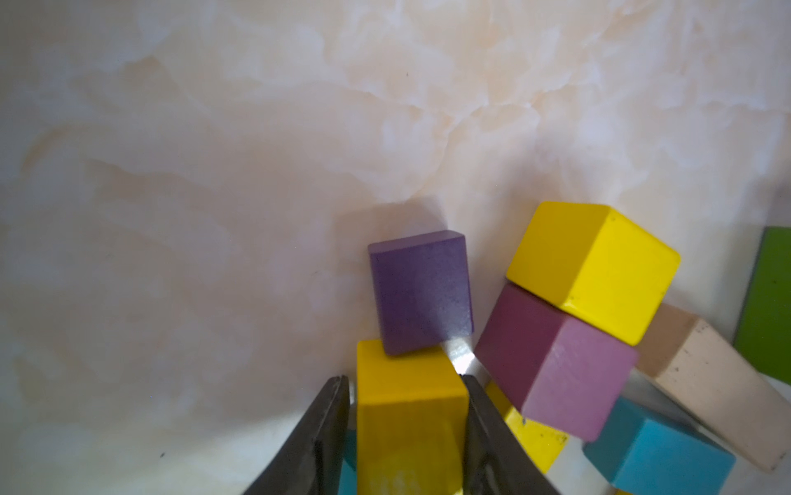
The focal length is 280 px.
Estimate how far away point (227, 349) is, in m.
0.090
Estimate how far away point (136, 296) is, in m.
0.083
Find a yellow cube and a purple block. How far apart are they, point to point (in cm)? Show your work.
Yellow cube: pixel (589, 262), depth ≈ 8.0 cm
Purple block: pixel (418, 265), depth ≈ 8.4 cm
Difference in the image plane ≈ 4.9 cm
Depth difference = 8.4 - 8.0 = 0.4 cm
Total distance = sqrt(difference in the image plane^2 + depth difference^2) = sqrt(4.9^2 + 0.4^2) = 4.9 cm
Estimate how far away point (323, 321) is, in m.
0.095
